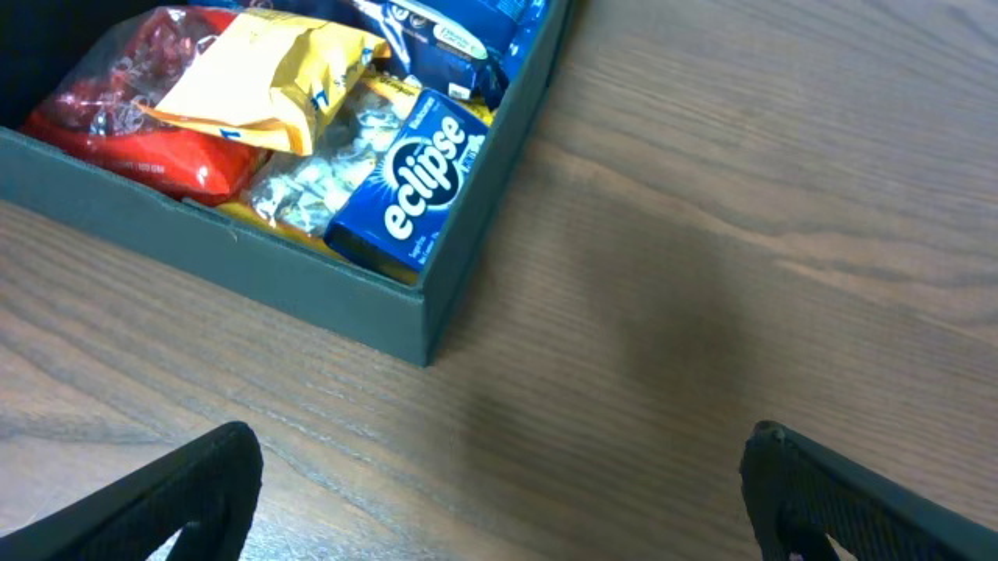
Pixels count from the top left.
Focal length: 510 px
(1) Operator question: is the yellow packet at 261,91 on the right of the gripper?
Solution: No
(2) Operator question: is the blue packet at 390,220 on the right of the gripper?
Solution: No
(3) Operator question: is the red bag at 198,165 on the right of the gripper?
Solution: No
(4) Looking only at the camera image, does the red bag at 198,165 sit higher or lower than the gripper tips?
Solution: Higher
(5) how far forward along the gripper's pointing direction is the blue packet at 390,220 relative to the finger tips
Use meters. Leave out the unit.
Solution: 0.092
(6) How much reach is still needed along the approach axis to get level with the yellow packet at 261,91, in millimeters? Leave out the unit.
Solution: 115
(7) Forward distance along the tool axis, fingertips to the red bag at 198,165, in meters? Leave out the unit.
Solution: 0.114
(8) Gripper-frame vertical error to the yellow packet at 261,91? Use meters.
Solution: up: 0.058
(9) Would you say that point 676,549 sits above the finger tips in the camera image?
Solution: No
